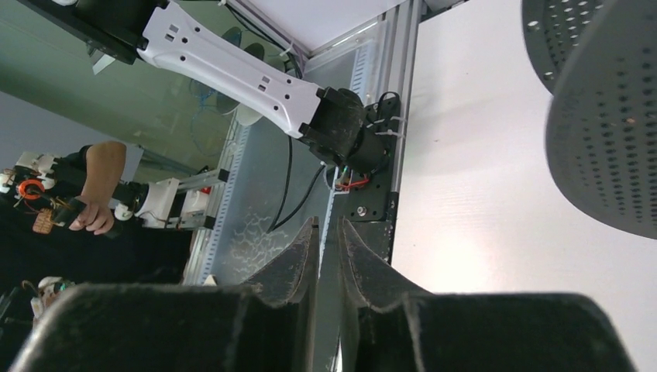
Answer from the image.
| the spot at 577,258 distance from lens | 0.301 m |
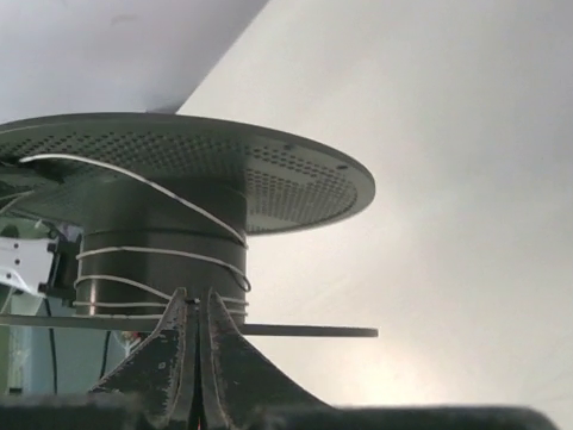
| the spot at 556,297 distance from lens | 0.346 m |
